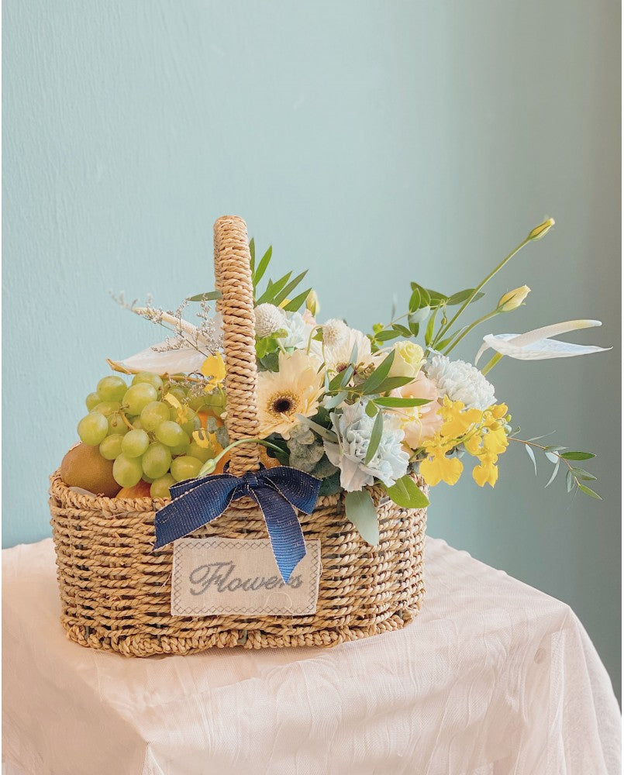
Prompt: Say how far the basket handle at (238, 336) is from the bunch of green grapes at (146, 430). Report lengths in cm. A rough figure will do. Tell me briefly.
Response: Straight-line distance, the basket handle at (238, 336) to the bunch of green grapes at (146, 430): 13 cm.

Prompt: distance from camera to the white carnation at (461, 382) in cm? A rough figure will do. Tell me briefly.
Response: From the lens, the white carnation at (461, 382) is about 94 cm away.

Prompt: How far off is the woven wicker basket from whoever took this picture in cm? A rough figure will do. Tell me briefly.
Response: The z-distance from the camera to the woven wicker basket is 92 cm.

Prompt: The flower arrangement — depth in cm? A rough figure will do. Tell me briefly.
Response: The distance between the lens and the flower arrangement is 92 cm.

Prompt: Please compute the straight-line distance between the woven wicker basket at (143, 576) and the spot at (351, 511). Report lengths in cm. A rough figure will do. Tell me briefly.
Response: The distance from the woven wicker basket at (143, 576) to the spot at (351, 511) is 17 cm.

Prompt: distance camera the bunch of green grapes
Report lengths in cm. A rough figure will do. Tell me briefly.
Response: Measured from the camera, the bunch of green grapes is 95 cm away.

Prompt: 200 cm: is the basket handle farther than that from the camera?
Response: No.

